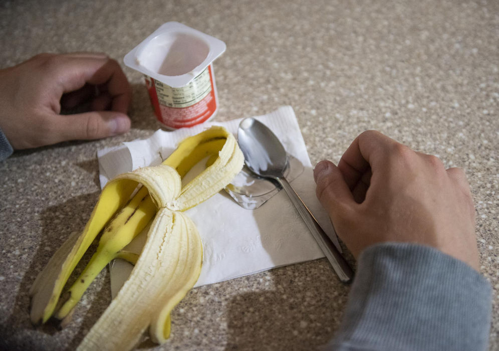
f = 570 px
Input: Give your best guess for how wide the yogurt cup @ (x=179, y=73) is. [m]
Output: Something like 0.068 meters.
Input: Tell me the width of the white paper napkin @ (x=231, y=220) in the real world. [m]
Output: Approximately 0.148 meters.
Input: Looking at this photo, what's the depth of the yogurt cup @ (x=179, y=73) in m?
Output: It's 0.458 meters away.
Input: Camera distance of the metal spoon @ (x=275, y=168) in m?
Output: Depth: 0.440 meters.
